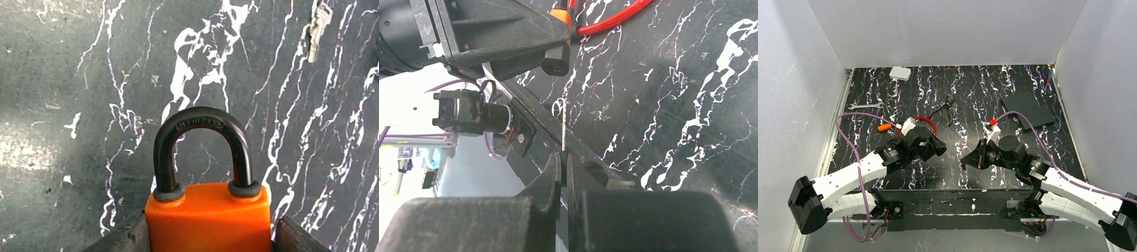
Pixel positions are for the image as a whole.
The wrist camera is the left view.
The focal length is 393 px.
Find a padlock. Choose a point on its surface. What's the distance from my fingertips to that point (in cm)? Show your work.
Where the fingertips would meet: at (213, 222), depth: about 14.9 cm
Padlock: at (209, 231), depth: about 12.6 cm
Ahead = object depth - fingertip depth = 12.6 - 14.9 = -2.3 cm
Right of the fingertips: about -0.1 cm
Down from the fingertips: about 0.0 cm
Total distance = sqrt(ahead^2 + right^2 + down^2) = sqrt((-2.3)^2 + (-0.1)^2 + 0.0^2) = 2.3 cm
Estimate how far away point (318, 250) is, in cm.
10.5
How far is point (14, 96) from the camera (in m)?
0.209
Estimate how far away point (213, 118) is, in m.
0.122
